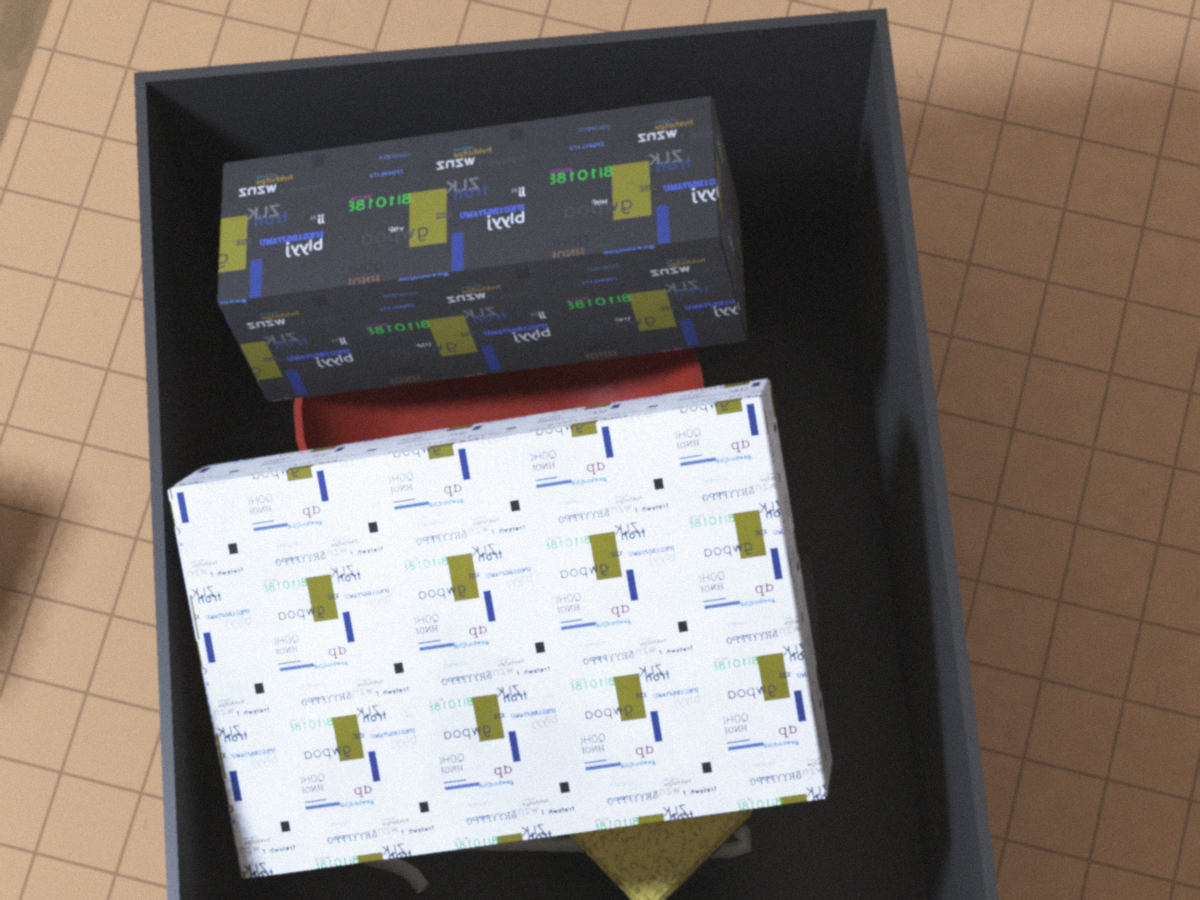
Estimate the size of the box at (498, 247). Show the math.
True size: about 20.5 cm
Edges: (218, 283), (739, 217)
Size in pixels = sqrt((739 - 218)^2 + (283 - 217)^2) = 525 px
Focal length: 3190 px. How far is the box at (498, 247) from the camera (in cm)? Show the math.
Distance from the camera = focal length * true size / size in pixels = 3190 * 20.5 / 525 = 124.6 cm
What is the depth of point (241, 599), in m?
1.20
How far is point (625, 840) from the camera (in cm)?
128.3
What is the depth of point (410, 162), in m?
1.25
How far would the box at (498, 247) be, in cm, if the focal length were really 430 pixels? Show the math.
Distance from the camera = focal length * true size / size in pixels = 430 * 20.5 / 525 = 16.8 cm
